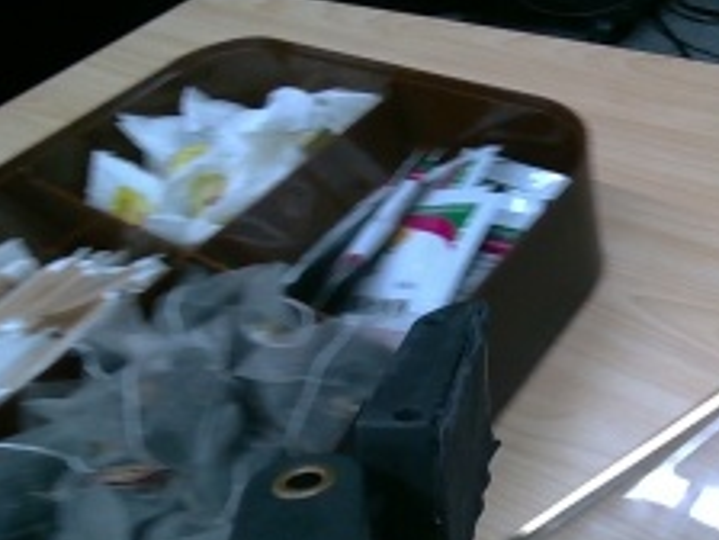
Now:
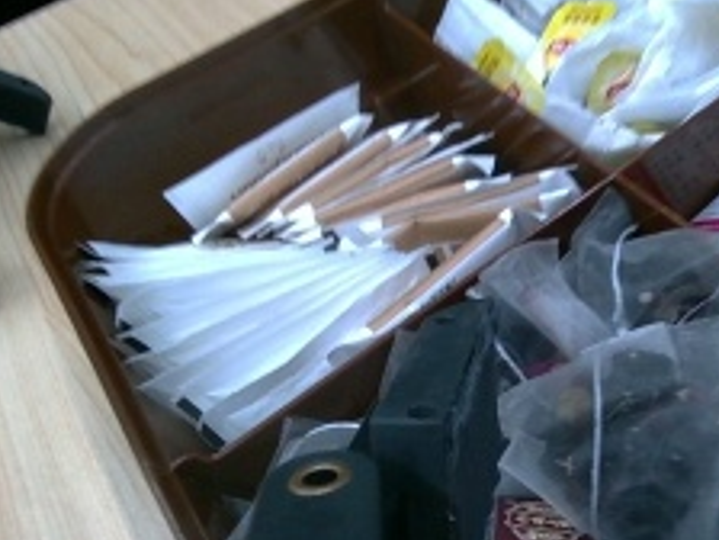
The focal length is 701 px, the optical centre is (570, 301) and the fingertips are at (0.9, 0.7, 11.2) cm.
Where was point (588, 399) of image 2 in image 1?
[151, 387]
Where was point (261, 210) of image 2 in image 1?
out of view
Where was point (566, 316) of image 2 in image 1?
[143, 343]
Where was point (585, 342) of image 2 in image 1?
[153, 355]
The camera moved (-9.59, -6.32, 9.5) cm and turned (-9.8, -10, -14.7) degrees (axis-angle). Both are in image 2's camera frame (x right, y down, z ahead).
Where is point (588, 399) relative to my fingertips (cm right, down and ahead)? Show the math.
In image 1: (151, 387)
Lens distortion: small
Corrected for the turn = (151, 387) rotated by (9.8, 10, 14.7) degrees = (307, 180)
Parallax in x = 307 - 588 = -281 px
Pixels from centre = 307 - 570 = -263 px
Depth = (focal length * move right - pixels from centre * move ahead) / parallax = (701 * (-9.59) - (-263) * 9.5) / (-281) = (-6722.59 - (-2498.5)) / (-281) = -4224.09 / (-281) = 15.0 cm
Right of the camera = (x - centre x) * depth / focal length = (588 - 570) * 15.0 / 701 = 0.4 cm
Down from the camera = (y - centre y) * depth / focal length = (399 - 301) * 15.0 / 701 = 2.1 cm
From the fingertips = (right, down, depth) - fingertips = (0.4, 2.1, 15.0) - (0.9, 0.7, 11.2) = (-0.5, 1.4, 3.8) cm
Would the fingertips close on that exact spot? no
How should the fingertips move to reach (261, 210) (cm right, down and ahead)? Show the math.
In image 1: out of view, so can't triangulate
Depth by eye: about 22.0 cm
Right of the camera = (x - centre x) * depth / focal length = (261 - 570) * 22.0 / 701 = -9.7 cm
Down from the camera = (y - centre y) * depth / focal length = (210 - 301) * 22.0 / 701 = -2.9 cm
From the fingertips = (right, down, depth) - fingertips = (-9.7, -2.9, 22.0) - (0.9, 0.7, 11.2) = (-10.6, -3.6, 10.8) cm
Would the fingertips close on that exact spot? no
